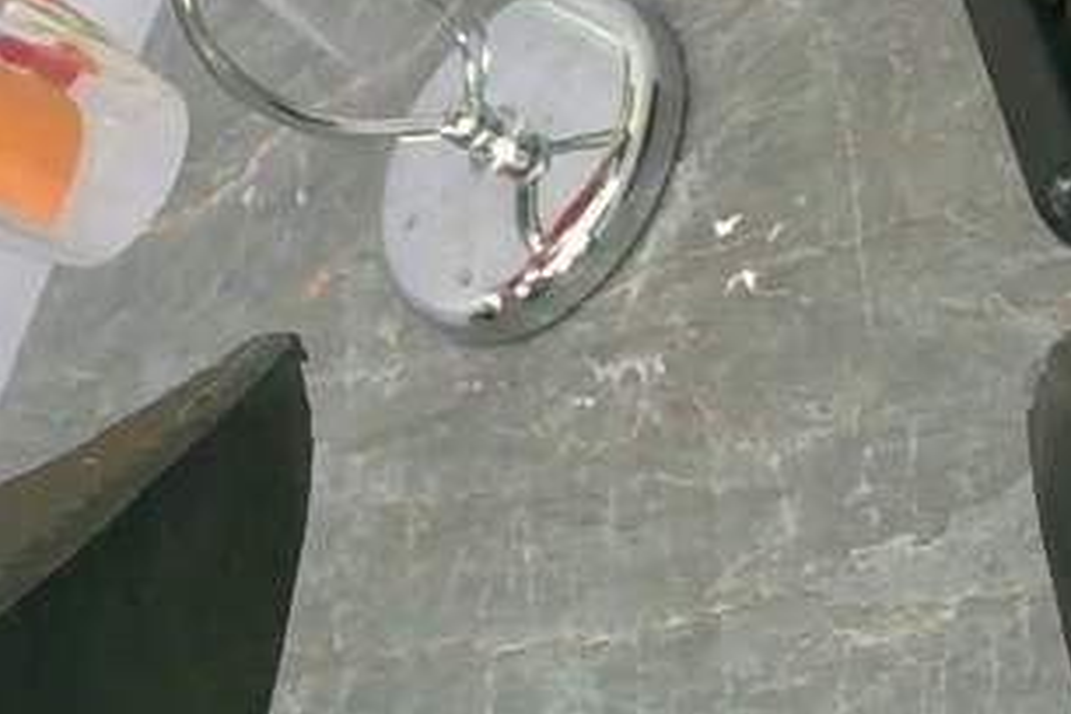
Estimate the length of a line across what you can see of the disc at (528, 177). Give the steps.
True size ≈ 14.0 cm
Edge pixels: (426, 318), (647, 15)
Apparent size = √((647 − 426)² + (318 − 15)²) = 375 px
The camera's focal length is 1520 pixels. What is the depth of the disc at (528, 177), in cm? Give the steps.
Depth = focal length × true size / apparent size = 1520 × 14.0 / 375 = 56.7 cm
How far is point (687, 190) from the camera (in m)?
0.527
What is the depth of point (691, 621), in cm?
44.6
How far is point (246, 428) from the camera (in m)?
0.125
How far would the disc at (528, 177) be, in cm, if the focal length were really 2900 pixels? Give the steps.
Depth = focal length × true size / apparent size = 2900 × 14.0 / 375 = 108.3 cm
